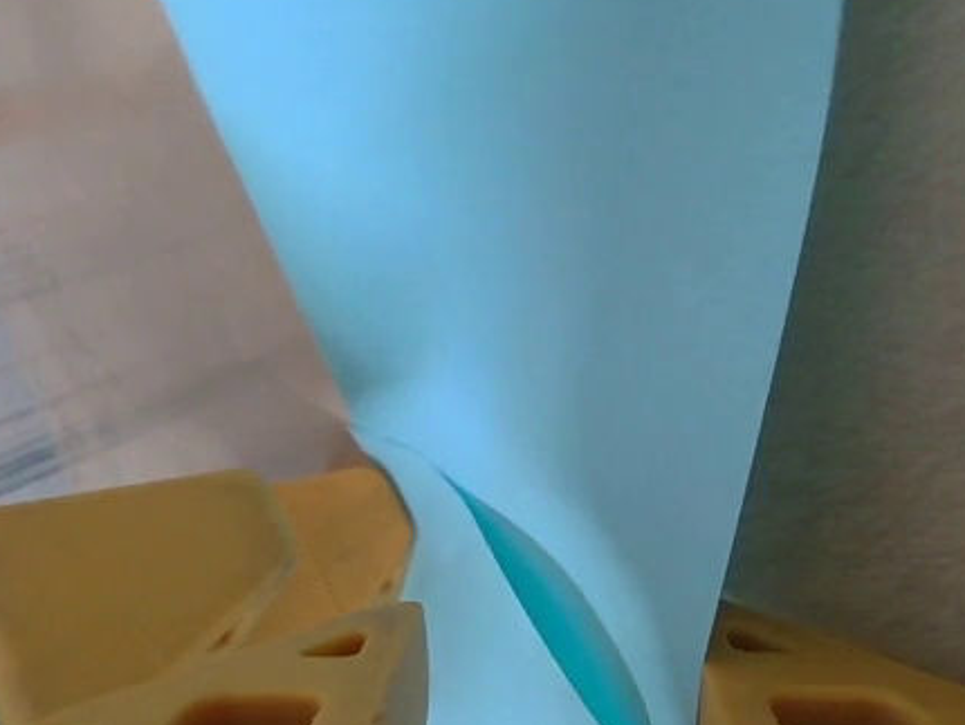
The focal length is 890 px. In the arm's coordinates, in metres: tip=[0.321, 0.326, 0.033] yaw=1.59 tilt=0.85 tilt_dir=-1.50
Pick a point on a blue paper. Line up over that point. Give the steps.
Blue paper: at (510, 34)
Where the gripper would land: (655, 564)
Offset right in the image ≈ -0.022 m
Offset up in the image ≈ 0.057 m
Image right, in the arm's axes = (cos(yaw), sin(yaw)) = (cos(1.59), sin(1.59)) = (-0.019, 1.000)
Image up, in the arm's axes = (-sin(yaw), cos(yaw)) = (-1.000, -0.019)
Move = offset right × image right + offset up × image up = -0.022 × (-0.019, 1.000) + 0.057 × (-1.000, -0.019) = (-0.057, -0.023) m
Target = tip + move = (0.321, 0.326) + (-0.057, -0.023) = (0.264, 0.303) m
Distance to move = √((-0.057)² + (-0.023)²) = 0.061 m
Lined up already (within 0.02 m)? 0.061 ≥ 0.02, so no
